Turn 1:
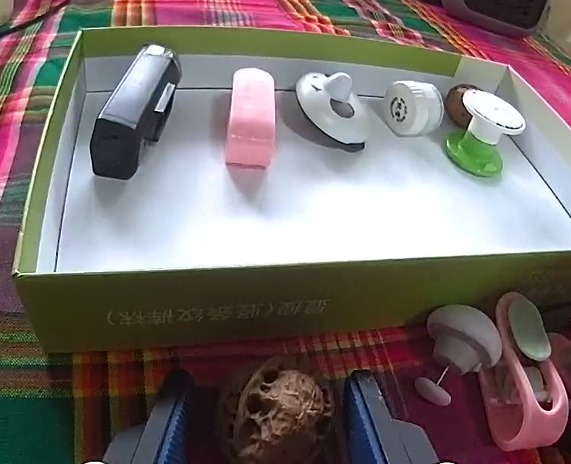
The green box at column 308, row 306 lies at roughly 13 centimeters from the camera.
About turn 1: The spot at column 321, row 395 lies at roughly 11 centimeters from the camera.
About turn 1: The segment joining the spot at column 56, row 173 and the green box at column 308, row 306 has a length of 10 centimeters.
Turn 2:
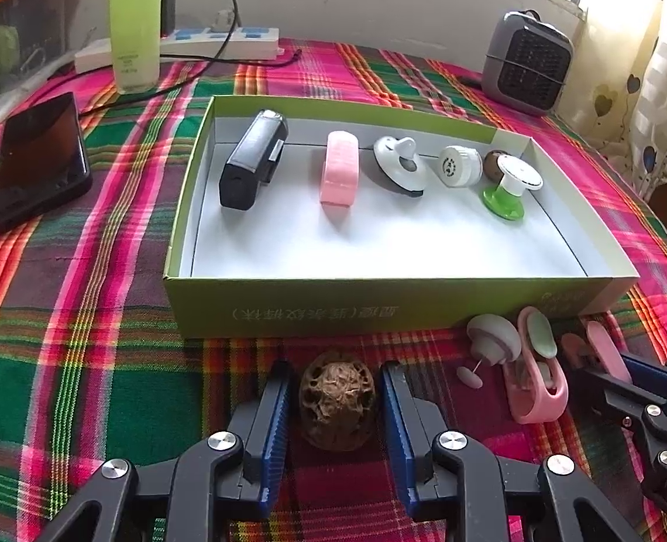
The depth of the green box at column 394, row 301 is 13 centimeters.
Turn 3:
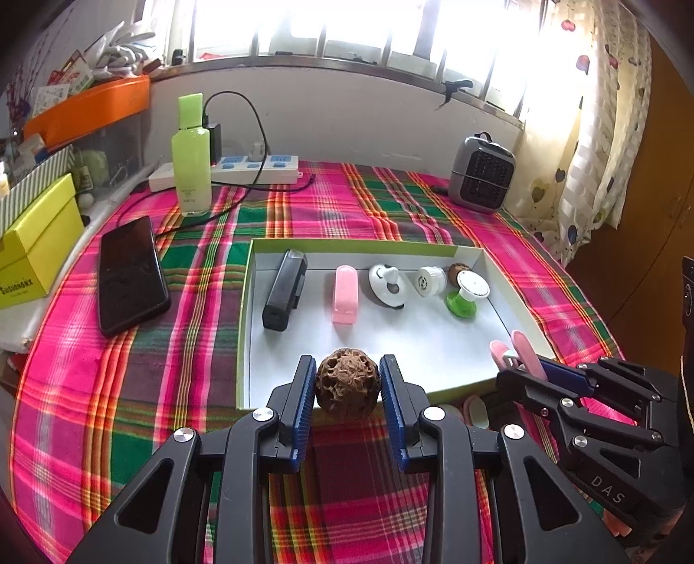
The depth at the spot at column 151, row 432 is 12 centimeters.
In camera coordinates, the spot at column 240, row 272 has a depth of 23 centimeters.
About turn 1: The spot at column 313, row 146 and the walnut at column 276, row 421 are 14 centimeters apart.
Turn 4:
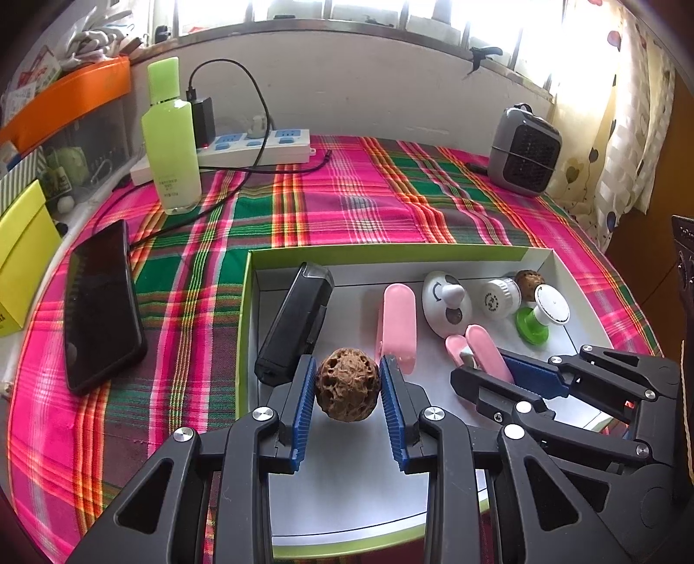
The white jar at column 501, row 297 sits 15 centimeters from the camera.
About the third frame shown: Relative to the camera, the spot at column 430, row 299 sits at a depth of 25 centimeters.
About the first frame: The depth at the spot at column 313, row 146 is 21 centimeters.
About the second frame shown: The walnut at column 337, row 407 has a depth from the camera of 10 centimeters.
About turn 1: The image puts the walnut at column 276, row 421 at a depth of 10 centimeters.
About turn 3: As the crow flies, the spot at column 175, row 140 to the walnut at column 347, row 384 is 30 centimeters.
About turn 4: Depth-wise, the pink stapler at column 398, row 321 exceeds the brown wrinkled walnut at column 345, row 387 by 3 centimeters.
